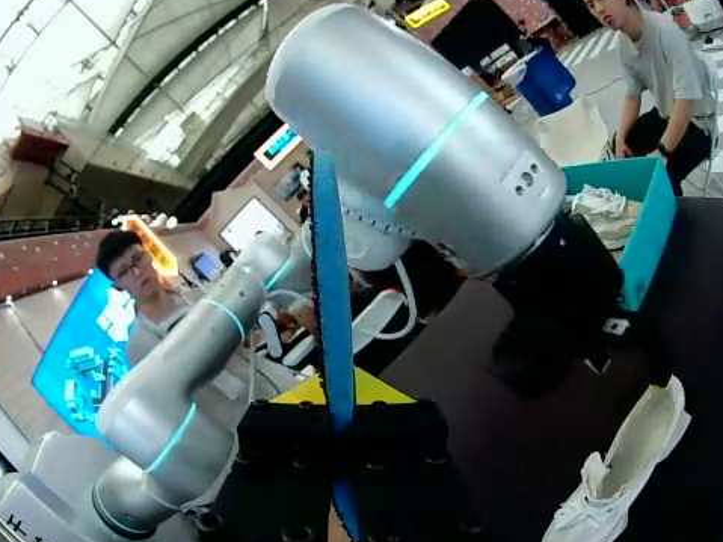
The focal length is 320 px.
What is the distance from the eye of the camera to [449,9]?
473.3 cm

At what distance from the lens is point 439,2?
4.591 m

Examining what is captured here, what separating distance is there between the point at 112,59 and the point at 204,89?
97.67 inches

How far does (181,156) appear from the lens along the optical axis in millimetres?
6155

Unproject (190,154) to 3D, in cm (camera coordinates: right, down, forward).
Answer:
(-399.1, -270.3, 632.9)

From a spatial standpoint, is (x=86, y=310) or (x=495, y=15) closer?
(x=86, y=310)

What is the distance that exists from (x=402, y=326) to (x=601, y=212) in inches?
41.40

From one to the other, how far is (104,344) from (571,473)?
5.525ft

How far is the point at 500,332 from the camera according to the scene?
0.710 metres

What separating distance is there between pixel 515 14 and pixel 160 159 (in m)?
8.423

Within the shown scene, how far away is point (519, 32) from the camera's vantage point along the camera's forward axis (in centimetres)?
467.3

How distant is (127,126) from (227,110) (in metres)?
2.425

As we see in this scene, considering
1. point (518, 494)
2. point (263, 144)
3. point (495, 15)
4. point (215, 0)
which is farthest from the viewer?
point (263, 144)

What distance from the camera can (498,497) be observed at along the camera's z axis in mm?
399

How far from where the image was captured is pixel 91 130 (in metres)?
3.466

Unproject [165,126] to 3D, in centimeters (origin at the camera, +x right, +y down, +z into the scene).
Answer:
(-398.9, -292.9, 509.1)

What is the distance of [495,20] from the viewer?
466.5cm

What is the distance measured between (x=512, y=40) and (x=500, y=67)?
0.771 metres

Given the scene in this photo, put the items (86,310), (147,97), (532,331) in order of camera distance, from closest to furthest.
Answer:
1. (532,331)
2. (86,310)
3. (147,97)

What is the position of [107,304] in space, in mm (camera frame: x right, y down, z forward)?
(-1165, 173, 1121)

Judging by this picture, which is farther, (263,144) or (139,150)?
(263,144)

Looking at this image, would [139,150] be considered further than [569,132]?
Yes

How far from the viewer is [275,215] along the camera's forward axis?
706.8 cm
